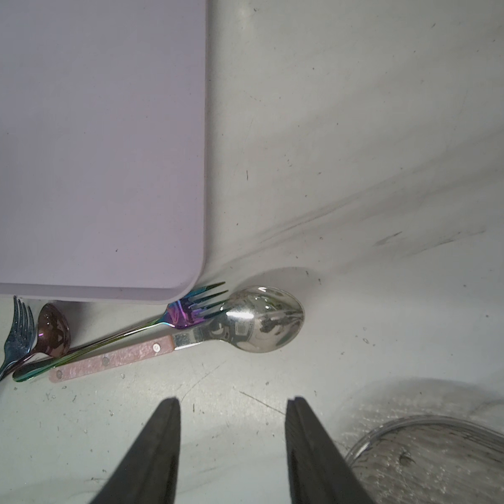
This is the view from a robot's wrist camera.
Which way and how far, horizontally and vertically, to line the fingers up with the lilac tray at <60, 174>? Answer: 149 millimetres to the left and 37 millimetres up to line up with the lilac tray at <60, 174>.
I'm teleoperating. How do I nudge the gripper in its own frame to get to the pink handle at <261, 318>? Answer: Measured from the fingertips in the gripper frame, the pink handle at <261, 318> lies 14 millimetres to the right, 25 millimetres down and 78 millimetres forward.
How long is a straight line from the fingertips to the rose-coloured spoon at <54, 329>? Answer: Roughly 193 millimetres.
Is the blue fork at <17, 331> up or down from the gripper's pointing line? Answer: For pointing at the blue fork at <17, 331>, the required vertical shift in the gripper's frame is down.
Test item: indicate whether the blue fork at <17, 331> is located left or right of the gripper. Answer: Left, as far as I can tell.
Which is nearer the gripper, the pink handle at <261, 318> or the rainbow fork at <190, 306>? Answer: The pink handle is the nearer one.
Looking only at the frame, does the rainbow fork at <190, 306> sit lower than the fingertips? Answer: No.
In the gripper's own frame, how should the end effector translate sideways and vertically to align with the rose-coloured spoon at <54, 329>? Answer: The sideways and vertical offset from the gripper's axis to the rose-coloured spoon at <54, 329> is 145 millimetres to the left and 63 millimetres down.
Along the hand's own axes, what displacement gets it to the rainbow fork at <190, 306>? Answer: The fingertips will meet the rainbow fork at <190, 306> after a gripper-frame move of 34 millimetres to the left, 37 millimetres down and 105 millimetres forward.
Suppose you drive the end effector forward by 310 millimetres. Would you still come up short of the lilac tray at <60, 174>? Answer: No.
